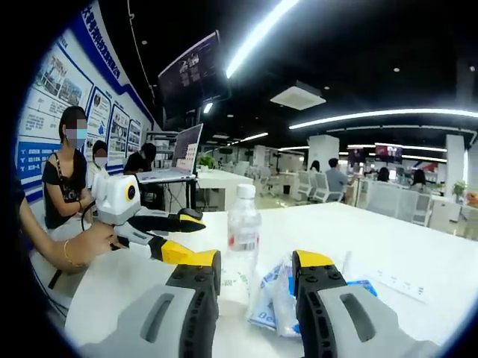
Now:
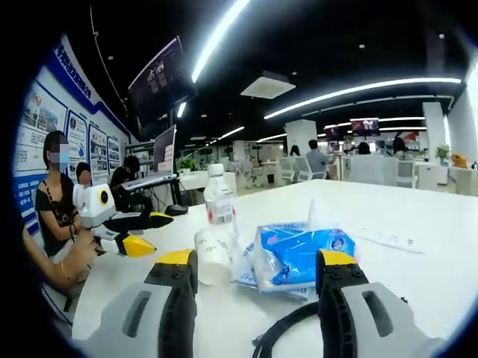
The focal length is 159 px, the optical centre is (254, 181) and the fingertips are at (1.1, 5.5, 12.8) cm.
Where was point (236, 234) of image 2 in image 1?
[255, 262]
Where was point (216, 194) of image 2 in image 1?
[244, 221]
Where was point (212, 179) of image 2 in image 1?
[240, 201]
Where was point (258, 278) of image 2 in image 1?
[278, 320]
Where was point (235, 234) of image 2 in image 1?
[254, 262]
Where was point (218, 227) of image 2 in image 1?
[239, 255]
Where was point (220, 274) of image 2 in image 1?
[237, 309]
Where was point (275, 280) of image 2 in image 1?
[298, 327]
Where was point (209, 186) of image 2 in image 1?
[236, 208]
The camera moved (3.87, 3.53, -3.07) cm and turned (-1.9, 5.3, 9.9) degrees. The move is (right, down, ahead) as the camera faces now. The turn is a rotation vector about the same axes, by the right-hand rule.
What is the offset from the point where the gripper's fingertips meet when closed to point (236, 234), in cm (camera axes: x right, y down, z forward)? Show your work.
In image 1: (255, 262)
Lens distortion: too large to triangulate
Depth ≈ 30.7 cm
Right of the camera ≈ -3.6 cm
Down from the camera ≈ 10.7 cm
Offset = (right, down, depth) - fingertips = (-3.6, 10.7, 30.7) - (1.1, 5.5, 12.8) = (-4.7, 5.2, 17.9) cm
Between the fingers? no
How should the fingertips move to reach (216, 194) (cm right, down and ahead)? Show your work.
In image 1: (244, 221)
Lens distortion: small
Corrected for the turn = (244, 221) rotated by (1.9, -5.3, -9.9) degrees = (236, 218)
Parallax in y = 218 - 194 = 24 px
Pixels from centre = 218 - 181 = 37 px
Depth = (focal length · move down - pixels from centre · move ahead) / parallax = (159 · 3.53 - 37 · (-3.07)) / 24 = (561.27 - (-113.59)) / 24 = 674.86 / 24 = 28.1 cm
Right of the camera = (x - centre x) · depth / focal length = (216 - 254) · 28.1 / 159 = -6.7 cm
Down from the camera = (y - centre y) · depth / focal length = (194 - 181) · 28.1 / 159 = 2.3 cm
Offset = (right, down, depth) - fingertips = (-6.7, 2.3, 28.1) - (1.1, 5.5, 12.8) = (-7.8, -3.2, 15.3) cm
Between the fingers? no
